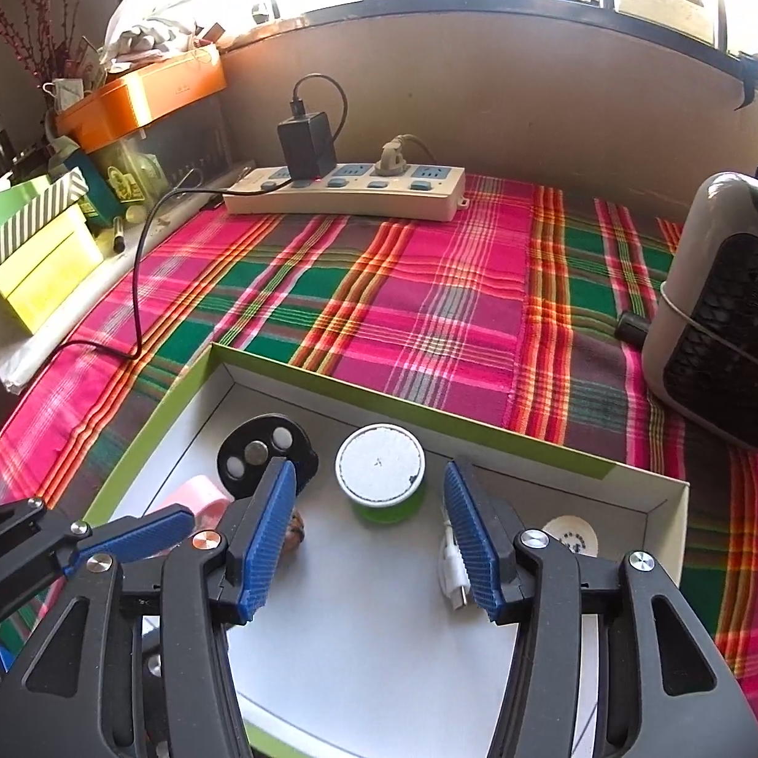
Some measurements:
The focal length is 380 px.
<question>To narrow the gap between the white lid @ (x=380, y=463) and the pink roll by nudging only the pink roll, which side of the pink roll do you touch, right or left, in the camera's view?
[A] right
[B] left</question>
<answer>B</answer>
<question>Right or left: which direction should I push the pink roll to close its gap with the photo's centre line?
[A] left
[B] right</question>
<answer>B</answer>
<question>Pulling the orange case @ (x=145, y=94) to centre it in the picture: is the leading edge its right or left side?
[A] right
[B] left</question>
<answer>A</answer>
